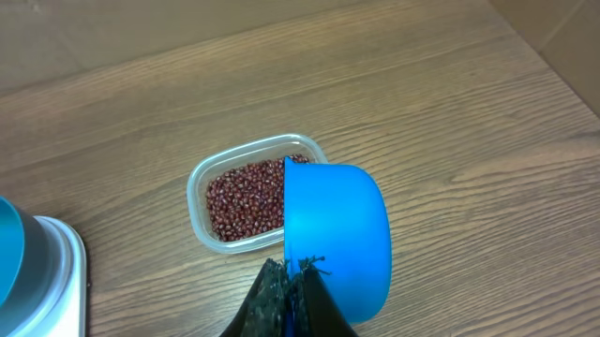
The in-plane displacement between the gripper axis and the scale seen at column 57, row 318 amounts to 26.1 cm to the left and 21.5 cm down.
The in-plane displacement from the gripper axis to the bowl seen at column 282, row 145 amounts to 2.0 cm to the left and 5.9 cm down.
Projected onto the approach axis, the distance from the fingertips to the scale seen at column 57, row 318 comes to 15.5 cm.
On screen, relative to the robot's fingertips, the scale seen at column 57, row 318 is lower.
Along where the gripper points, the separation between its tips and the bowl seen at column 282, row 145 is 27.4 cm.
